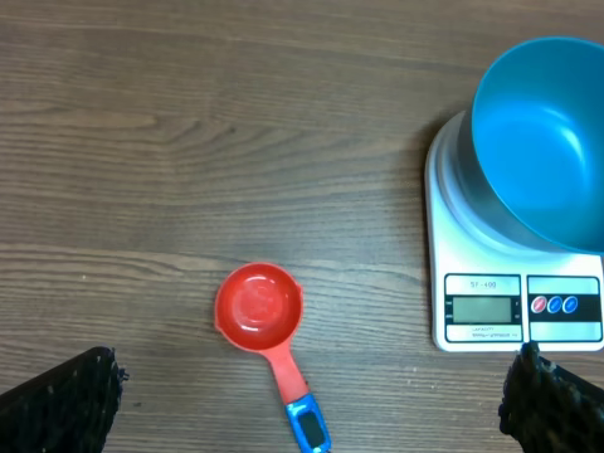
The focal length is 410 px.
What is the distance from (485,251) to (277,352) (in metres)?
0.19

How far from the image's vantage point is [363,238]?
0.35 metres

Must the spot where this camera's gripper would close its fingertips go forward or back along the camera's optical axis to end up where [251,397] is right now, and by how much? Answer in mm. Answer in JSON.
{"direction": "forward", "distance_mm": 218}

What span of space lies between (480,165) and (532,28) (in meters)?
0.27

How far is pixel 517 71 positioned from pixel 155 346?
355 millimetres

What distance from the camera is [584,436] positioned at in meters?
0.07

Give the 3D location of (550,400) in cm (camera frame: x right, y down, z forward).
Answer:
(5.0, 3.5, 7.9)

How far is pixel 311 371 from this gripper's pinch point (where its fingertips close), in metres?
0.24

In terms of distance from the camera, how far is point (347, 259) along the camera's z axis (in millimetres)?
346

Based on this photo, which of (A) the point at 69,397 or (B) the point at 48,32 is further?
(B) the point at 48,32

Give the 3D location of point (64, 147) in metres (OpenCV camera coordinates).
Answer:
(-0.199, -0.066, 0.350)

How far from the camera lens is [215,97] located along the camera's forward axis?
1.228ft

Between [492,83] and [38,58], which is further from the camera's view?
[38,58]

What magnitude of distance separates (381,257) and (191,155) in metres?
0.19

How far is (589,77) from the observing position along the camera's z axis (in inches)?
12.40

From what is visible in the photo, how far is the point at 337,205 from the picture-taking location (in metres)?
0.36

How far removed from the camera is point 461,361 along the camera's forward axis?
1.092 feet

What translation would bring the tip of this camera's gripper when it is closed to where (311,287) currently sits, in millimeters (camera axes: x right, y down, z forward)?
(5, 16, 243)

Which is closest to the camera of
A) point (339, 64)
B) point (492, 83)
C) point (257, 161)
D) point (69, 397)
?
point (69, 397)

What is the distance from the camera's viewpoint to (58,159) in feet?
1.14

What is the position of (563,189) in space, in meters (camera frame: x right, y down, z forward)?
(0.222, -0.032, 0.336)

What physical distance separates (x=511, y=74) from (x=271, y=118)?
204 millimetres

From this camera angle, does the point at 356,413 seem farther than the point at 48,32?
No

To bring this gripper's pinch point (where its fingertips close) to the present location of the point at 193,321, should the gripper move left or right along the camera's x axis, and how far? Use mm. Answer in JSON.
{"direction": "left", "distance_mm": 88}

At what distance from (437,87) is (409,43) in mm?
55

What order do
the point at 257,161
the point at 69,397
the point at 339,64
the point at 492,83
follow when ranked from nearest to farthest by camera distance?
1. the point at 69,397
2. the point at 492,83
3. the point at 257,161
4. the point at 339,64

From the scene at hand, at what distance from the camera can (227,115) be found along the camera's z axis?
37.1cm
